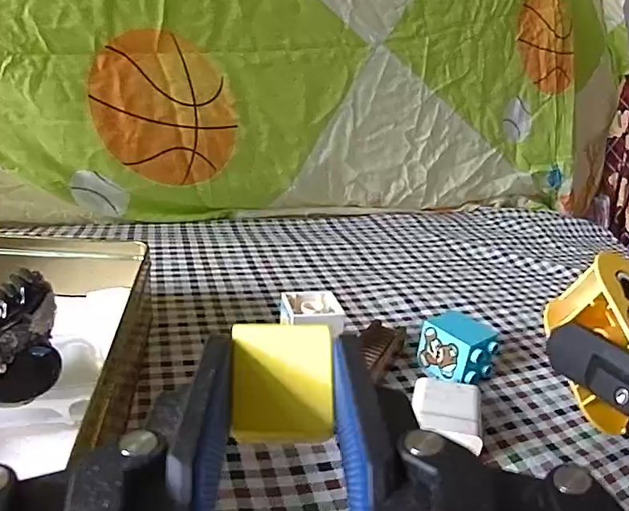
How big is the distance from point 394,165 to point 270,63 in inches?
7.89

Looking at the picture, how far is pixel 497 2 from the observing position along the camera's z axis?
57.2cm

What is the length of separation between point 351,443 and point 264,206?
47.1 cm

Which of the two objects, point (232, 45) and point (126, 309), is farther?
point (232, 45)

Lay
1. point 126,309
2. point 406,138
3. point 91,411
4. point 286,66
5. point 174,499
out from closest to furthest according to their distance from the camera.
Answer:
point 174,499, point 91,411, point 126,309, point 286,66, point 406,138

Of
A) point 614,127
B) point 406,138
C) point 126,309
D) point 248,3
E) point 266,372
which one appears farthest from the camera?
point 614,127

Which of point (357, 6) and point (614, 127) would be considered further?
point (614, 127)

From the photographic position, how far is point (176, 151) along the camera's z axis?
0.47m

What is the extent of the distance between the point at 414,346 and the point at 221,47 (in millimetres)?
339

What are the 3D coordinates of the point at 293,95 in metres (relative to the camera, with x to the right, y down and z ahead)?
(-0.021, -0.171, 0.506)

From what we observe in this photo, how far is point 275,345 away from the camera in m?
0.12

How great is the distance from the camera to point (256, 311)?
1.182ft

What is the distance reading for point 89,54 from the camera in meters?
0.40

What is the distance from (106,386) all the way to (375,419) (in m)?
0.14

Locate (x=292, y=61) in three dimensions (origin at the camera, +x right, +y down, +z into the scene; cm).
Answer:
(-2.1, -20.5, 49.2)

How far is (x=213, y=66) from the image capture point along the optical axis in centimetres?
45.9

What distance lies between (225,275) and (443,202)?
1.129ft

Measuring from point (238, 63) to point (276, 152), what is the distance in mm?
105

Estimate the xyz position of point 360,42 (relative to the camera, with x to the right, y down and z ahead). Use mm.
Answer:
(54, -238, 515)

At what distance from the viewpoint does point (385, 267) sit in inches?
18.26

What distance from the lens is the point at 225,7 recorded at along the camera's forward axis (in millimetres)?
441

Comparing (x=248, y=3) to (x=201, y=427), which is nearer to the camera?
(x=201, y=427)

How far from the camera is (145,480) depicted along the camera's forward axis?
0.240ft
